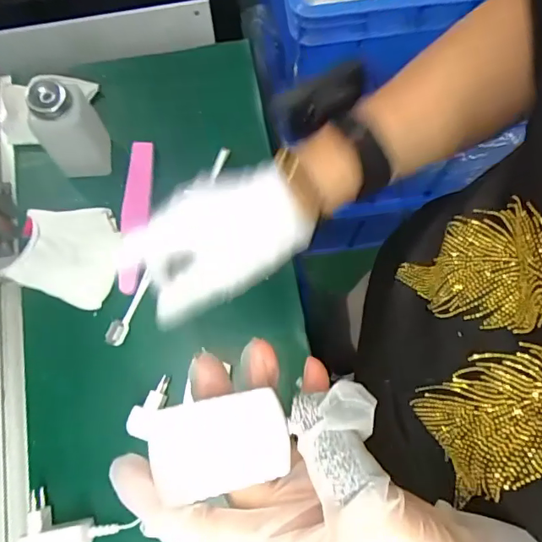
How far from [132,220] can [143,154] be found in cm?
8.0

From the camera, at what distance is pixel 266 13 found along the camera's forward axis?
2.636 feet

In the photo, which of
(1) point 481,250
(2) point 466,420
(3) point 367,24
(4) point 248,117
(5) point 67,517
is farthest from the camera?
(4) point 248,117

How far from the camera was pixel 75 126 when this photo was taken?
1.525 ft

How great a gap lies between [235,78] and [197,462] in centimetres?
49.0

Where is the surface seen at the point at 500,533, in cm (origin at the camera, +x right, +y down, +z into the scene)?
(9.9, 11.4, 20.6)

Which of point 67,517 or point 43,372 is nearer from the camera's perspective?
point 67,517

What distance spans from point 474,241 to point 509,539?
14.6cm

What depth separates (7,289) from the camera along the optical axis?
51.1 cm

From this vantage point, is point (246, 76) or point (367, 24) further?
point (246, 76)

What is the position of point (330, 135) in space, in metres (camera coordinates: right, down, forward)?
(0.040, -0.091, 0.319)

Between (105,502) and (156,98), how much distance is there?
450 millimetres

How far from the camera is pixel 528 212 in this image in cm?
20.6

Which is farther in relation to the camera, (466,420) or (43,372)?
(43,372)

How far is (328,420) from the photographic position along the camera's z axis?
7.49 inches

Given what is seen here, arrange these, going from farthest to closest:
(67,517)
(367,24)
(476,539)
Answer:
(367,24)
(67,517)
(476,539)

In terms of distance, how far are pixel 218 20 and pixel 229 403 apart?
2.062ft

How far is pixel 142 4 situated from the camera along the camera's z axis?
621 millimetres

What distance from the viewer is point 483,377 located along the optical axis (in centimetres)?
23.5

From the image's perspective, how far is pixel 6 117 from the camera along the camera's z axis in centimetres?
55.3

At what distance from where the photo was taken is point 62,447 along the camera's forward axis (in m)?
0.493

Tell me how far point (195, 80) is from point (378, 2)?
220 millimetres

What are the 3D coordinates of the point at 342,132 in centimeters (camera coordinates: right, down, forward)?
(4.8, -9.3, 32.0)
